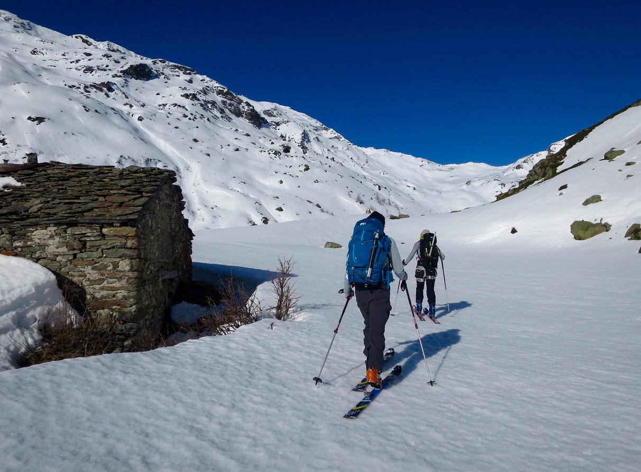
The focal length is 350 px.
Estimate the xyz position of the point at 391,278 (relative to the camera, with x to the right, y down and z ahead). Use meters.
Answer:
(0.85, 0.51, 4.21)

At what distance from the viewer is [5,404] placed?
2951mm

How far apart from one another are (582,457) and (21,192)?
33.7 feet

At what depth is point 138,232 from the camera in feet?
23.4

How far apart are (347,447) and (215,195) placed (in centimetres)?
5947

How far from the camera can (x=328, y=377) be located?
4.38 metres

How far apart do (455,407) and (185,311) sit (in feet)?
25.4

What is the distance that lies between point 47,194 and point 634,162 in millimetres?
34767

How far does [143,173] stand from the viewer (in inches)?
356

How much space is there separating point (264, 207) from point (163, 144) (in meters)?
31.0

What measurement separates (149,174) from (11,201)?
2812 millimetres

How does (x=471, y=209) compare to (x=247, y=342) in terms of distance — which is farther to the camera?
(x=471, y=209)

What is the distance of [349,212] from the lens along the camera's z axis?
6781cm

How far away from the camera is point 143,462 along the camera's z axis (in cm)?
266

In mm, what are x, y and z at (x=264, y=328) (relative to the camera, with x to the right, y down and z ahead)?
(-978, 1603, 6102)

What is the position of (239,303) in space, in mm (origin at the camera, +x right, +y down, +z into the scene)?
(-1915, 1603, 8289)

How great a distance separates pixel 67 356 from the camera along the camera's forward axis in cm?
543

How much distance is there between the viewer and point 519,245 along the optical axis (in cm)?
2348

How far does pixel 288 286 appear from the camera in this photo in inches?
294

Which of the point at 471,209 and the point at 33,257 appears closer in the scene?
the point at 33,257

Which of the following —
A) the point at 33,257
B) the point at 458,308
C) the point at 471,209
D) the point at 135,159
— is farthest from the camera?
the point at 135,159

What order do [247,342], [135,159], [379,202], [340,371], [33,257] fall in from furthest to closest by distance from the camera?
1. [379,202]
2. [135,159]
3. [33,257]
4. [247,342]
5. [340,371]

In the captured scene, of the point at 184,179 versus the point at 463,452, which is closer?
the point at 463,452
